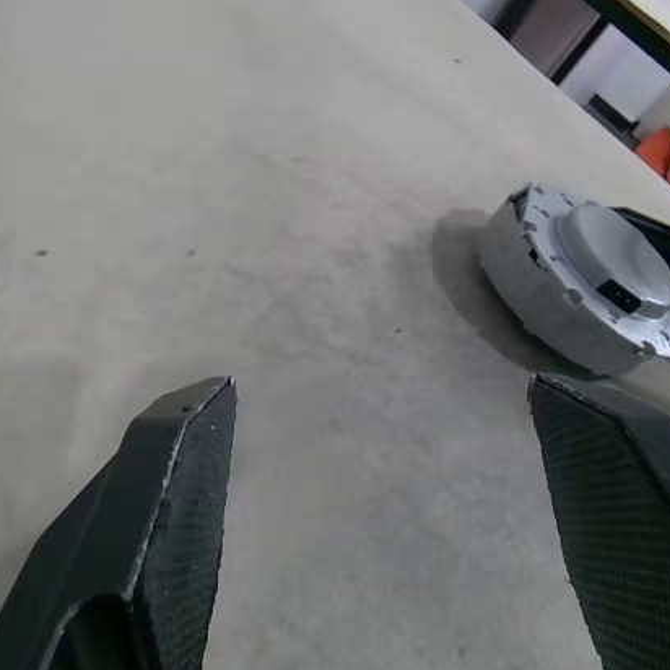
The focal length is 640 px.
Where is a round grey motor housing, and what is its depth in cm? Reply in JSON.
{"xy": [576, 272], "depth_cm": 23.8}
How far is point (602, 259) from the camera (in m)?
0.236
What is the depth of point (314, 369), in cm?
18.2
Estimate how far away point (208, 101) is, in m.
0.250
